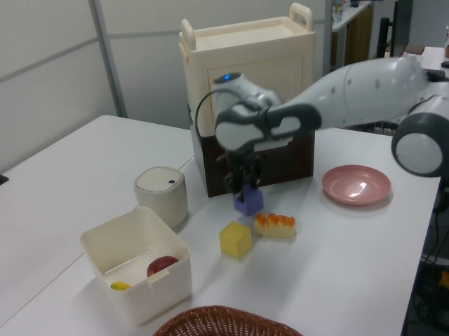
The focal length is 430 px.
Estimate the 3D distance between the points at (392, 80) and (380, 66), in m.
0.038
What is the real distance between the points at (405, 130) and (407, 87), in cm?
8.0
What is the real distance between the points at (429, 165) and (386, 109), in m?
0.125
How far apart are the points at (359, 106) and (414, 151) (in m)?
0.134
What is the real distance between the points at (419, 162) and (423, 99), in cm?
11.5
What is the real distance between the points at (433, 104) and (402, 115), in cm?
6.5
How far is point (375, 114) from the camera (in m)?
0.727
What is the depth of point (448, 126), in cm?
62.5
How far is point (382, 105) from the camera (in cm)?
70.6
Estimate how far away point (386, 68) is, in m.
0.695
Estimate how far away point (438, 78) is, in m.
0.736
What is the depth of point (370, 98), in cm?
71.1
